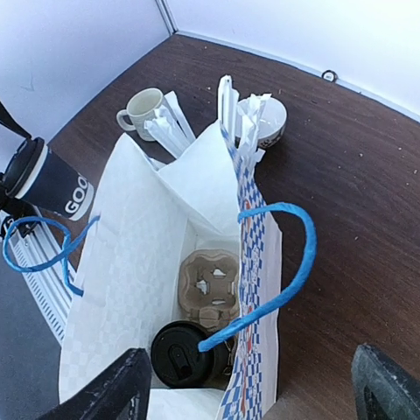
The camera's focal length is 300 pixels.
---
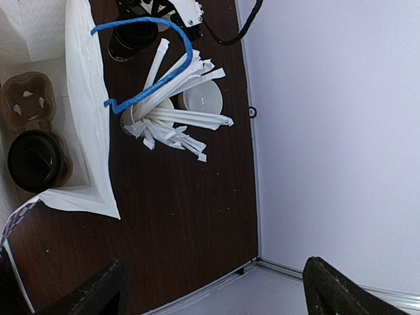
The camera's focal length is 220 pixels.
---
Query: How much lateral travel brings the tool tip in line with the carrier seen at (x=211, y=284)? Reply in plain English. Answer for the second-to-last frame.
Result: Approximately 6.1 centimetres left.
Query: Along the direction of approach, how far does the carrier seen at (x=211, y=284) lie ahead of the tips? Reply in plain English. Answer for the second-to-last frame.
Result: Roughly 32.5 centimetres.
